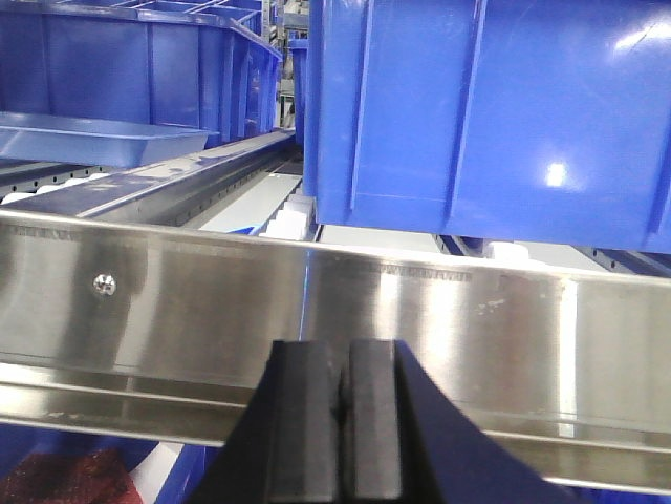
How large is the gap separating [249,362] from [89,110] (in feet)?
1.874

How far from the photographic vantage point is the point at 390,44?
308mm

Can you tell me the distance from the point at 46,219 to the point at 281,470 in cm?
17.8

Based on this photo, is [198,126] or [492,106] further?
[198,126]

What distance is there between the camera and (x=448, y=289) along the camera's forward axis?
0.713 ft

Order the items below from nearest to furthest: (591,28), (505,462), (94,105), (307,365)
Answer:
(505,462) < (307,365) < (591,28) < (94,105)

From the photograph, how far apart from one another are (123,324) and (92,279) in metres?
0.022

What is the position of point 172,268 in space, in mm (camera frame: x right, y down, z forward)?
(-67, 14, 214)

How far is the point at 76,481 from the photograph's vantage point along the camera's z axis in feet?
2.628

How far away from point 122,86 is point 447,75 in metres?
0.495

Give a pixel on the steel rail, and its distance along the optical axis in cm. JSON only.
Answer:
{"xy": [336, 305], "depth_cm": 21.9}

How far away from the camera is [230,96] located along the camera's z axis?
2.367 ft

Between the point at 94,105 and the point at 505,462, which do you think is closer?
the point at 505,462

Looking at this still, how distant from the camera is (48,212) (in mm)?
217

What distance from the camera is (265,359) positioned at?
22.4cm

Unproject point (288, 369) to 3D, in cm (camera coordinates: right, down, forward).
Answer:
(-0.9, 2.6, 10.0)

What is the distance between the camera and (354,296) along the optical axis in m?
0.219

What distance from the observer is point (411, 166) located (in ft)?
1.105
